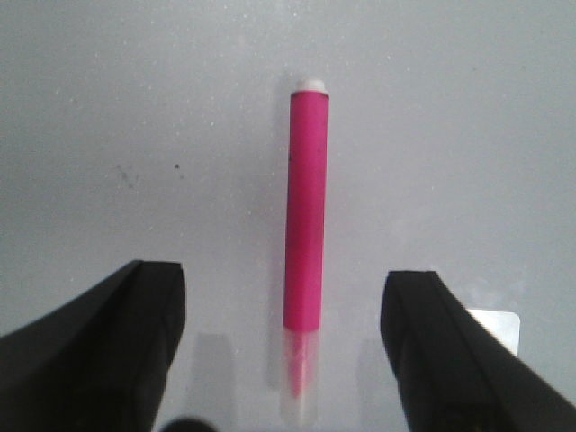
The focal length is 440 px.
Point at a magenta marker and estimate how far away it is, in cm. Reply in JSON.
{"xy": [309, 103], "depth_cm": 17.3}
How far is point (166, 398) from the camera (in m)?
0.184
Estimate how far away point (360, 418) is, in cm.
18.5
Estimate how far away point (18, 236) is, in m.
0.184
